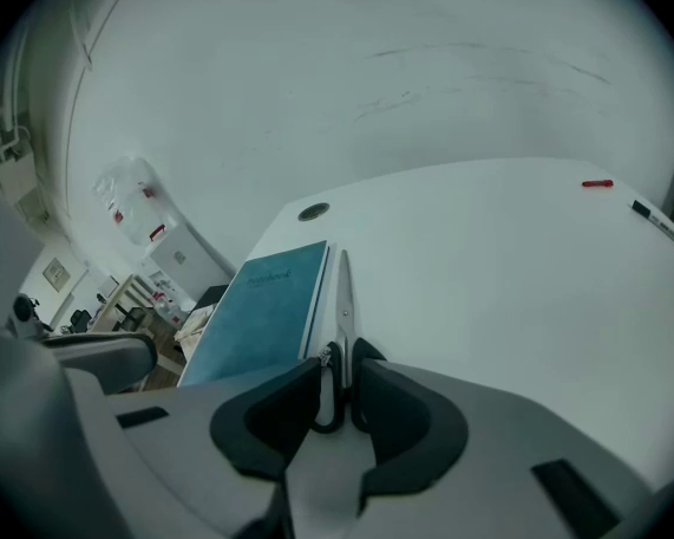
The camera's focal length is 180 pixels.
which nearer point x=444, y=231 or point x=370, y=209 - point x=444, y=231
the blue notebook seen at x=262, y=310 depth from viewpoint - 18cm
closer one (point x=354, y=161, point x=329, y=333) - point x=329, y=333
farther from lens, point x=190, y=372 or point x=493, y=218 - point x=493, y=218
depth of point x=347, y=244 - 23cm
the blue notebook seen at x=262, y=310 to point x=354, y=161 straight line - 56cm
